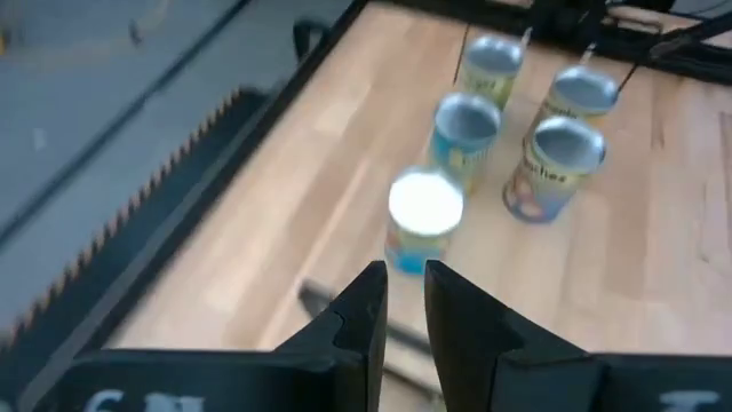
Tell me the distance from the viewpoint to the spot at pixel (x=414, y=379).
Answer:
Its depth is about 350 millimeters.
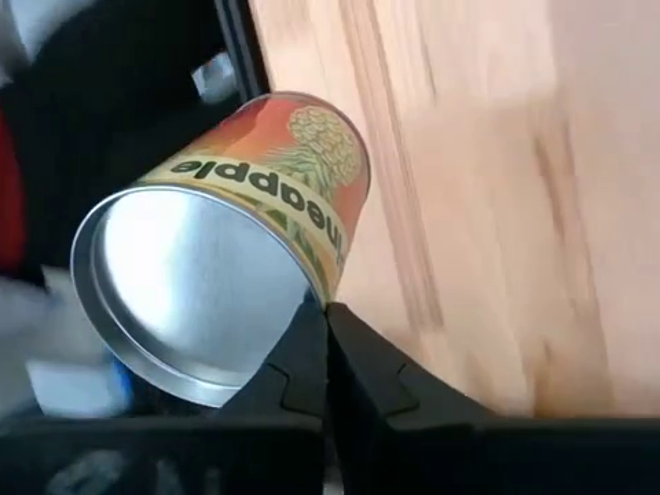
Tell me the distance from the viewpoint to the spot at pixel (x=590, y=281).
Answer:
Its depth is about 257 millimeters.
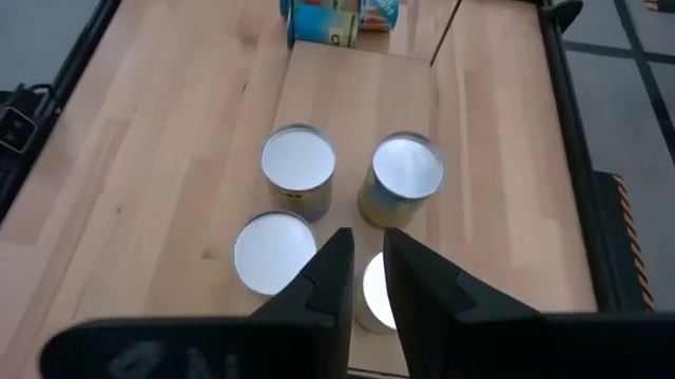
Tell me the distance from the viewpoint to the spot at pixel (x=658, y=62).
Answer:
Its depth is about 1871 millimeters.
